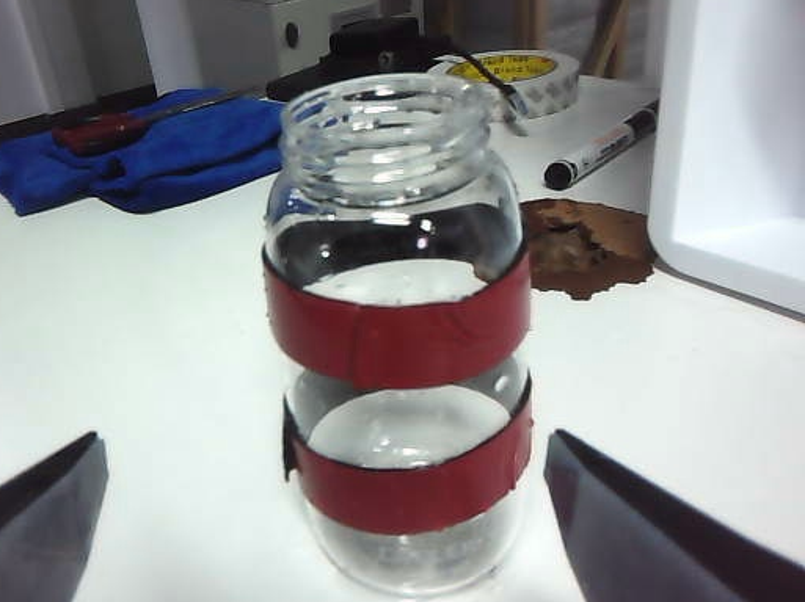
How far forward is the bottle @ 400,342, measured from the fingertips along where the gripper points? I need it in metres. Return JSON. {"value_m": 0.052}
Determine the left-right offset of the bottle @ 400,342 from the fingertips. I need it in metres. Return JSON. Positive means left. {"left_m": -0.026}
